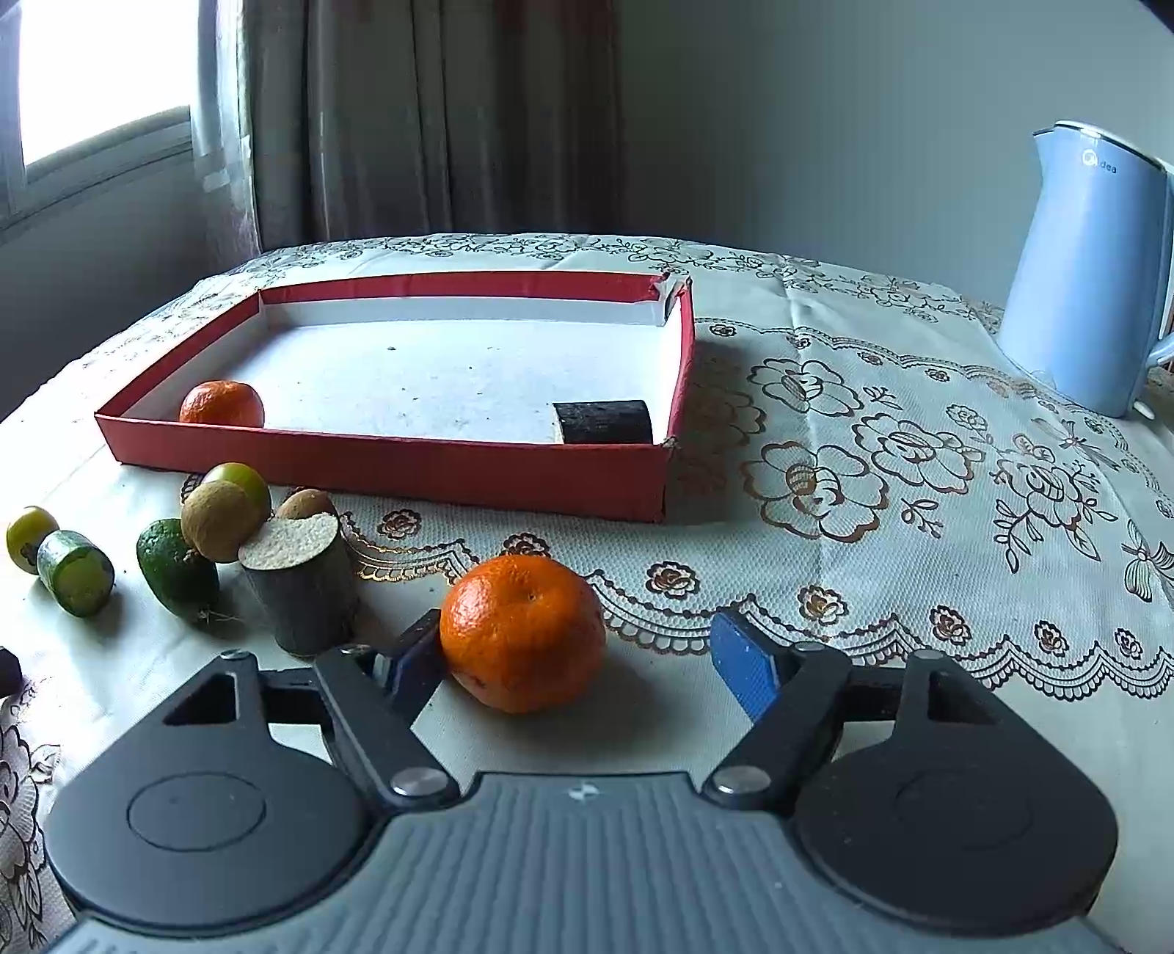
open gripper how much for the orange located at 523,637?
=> 41mm.
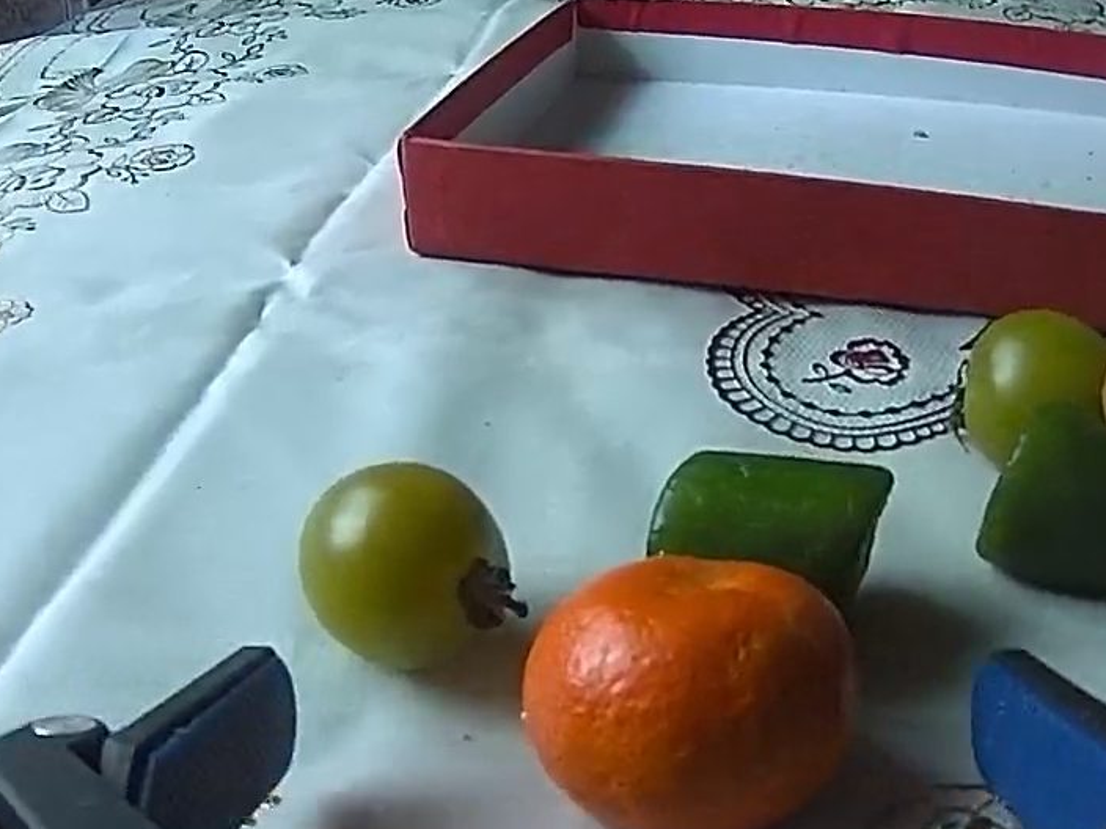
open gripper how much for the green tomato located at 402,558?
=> 32mm.
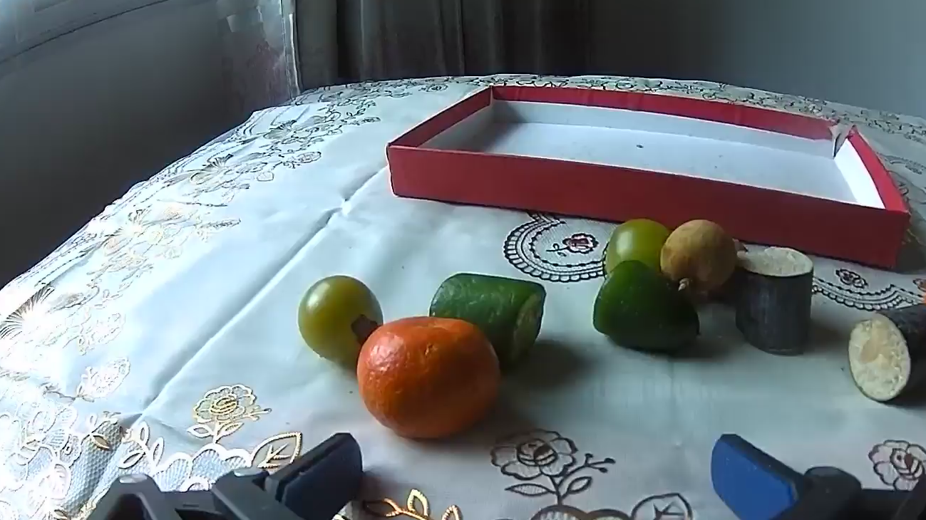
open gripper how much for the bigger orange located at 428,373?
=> 44mm.
